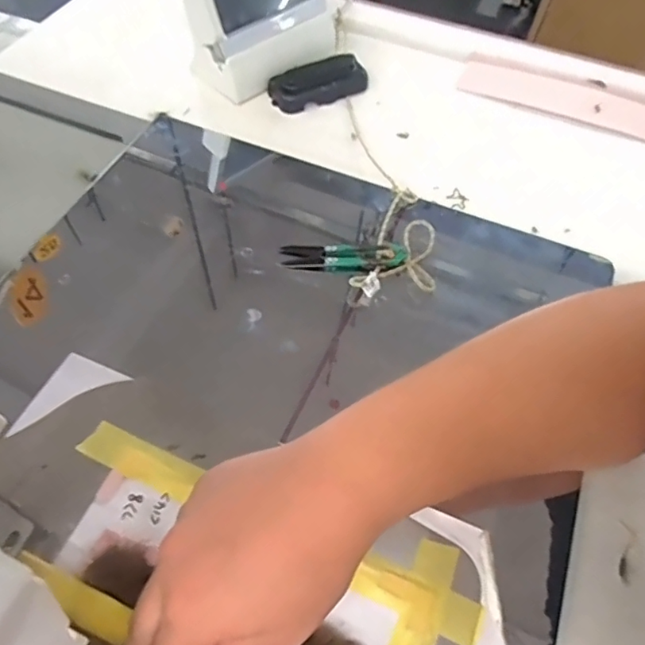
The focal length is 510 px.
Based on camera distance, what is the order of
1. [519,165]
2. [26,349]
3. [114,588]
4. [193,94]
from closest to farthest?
[114,588]
[26,349]
[519,165]
[193,94]

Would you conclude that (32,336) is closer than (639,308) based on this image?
No

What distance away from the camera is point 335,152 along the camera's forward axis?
20.01 inches

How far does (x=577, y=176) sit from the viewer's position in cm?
51.4

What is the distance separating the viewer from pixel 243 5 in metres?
0.519

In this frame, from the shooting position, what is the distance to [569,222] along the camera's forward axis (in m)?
0.482

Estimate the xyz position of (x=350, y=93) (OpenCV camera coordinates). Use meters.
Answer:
(0.031, -0.254, 0.571)

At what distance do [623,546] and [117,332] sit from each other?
1.269 ft

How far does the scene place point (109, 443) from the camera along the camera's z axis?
0.343 metres

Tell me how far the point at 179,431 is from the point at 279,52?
421 millimetres

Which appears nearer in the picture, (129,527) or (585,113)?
(129,527)

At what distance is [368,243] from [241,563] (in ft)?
0.942

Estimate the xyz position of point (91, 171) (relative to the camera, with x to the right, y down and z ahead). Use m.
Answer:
(-0.218, -0.142, 0.486)

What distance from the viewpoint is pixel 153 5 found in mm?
670

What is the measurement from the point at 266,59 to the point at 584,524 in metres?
0.520

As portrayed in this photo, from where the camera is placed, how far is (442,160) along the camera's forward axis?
1.707 feet

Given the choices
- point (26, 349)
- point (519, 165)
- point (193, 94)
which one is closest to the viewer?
point (26, 349)

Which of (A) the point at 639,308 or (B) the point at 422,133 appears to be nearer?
(A) the point at 639,308

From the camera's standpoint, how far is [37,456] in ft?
1.098

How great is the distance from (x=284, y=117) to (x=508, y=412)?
1.335 feet

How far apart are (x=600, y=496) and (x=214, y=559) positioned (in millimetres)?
275

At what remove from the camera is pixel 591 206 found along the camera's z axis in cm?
49.1

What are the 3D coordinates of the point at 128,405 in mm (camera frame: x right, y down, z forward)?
(-137, 58, 361)
